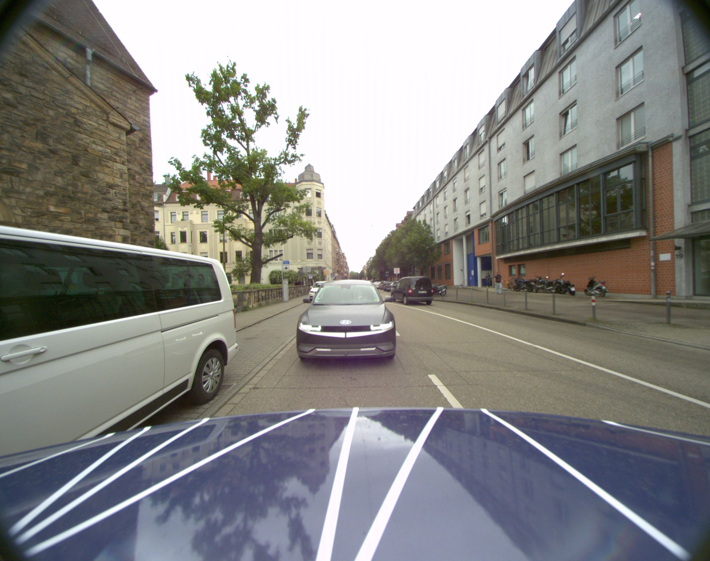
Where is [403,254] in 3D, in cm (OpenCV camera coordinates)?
(834, -516, 4418)

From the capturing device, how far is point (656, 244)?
38.4 ft

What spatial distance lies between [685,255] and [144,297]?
18.3m

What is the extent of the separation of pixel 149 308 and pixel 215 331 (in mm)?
1175

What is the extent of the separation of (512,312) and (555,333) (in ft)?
13.9

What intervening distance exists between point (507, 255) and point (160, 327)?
25.0m

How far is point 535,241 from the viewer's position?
18.1 meters

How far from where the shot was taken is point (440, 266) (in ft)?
137

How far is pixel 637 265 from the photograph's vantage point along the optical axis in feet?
41.2

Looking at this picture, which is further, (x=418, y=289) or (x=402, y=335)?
(x=418, y=289)

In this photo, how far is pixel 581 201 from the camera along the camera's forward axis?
16.8 meters

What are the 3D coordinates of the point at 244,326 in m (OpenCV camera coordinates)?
(-4.17, 1.62, 9.27)

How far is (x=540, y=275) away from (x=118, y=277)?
23476 millimetres

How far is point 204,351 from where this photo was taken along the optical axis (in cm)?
317

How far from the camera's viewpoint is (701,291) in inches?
428

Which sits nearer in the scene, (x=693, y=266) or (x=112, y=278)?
(x=112, y=278)

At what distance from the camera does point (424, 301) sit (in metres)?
14.7

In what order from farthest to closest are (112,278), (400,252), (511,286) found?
(400,252)
(511,286)
(112,278)

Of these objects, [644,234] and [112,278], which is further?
[644,234]

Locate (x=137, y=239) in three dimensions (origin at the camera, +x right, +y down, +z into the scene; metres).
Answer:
(-9.80, -1.96, 11.14)

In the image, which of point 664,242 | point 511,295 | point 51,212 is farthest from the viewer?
point 511,295

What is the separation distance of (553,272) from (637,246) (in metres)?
5.49

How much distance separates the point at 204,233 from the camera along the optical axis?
4626cm
